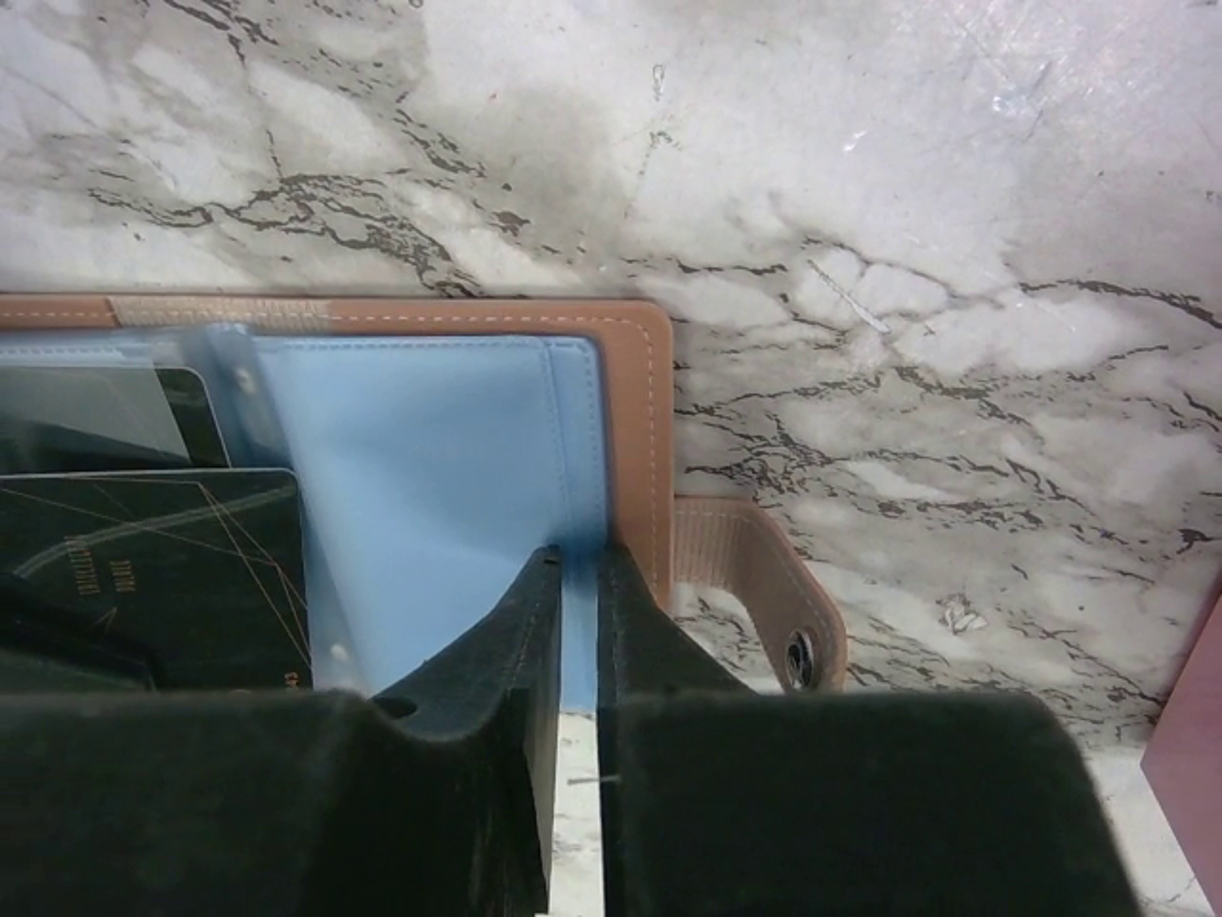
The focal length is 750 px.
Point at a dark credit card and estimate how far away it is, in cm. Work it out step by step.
Pixel: (176, 564)
Opposite edges: (24, 584), (302, 577)
Size in pixels = √((302 − 24)² + (584 − 577)²) = 278 px
True size ≈ 5.4 cm
Distance = focal length × true size ÷ size in pixels = 750 × 5.4 ÷ 278 = 14.6 cm
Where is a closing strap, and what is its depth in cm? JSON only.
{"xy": [732, 549], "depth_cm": 14.8}
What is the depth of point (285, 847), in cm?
3.5
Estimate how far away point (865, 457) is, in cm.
13.6
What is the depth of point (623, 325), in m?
0.121
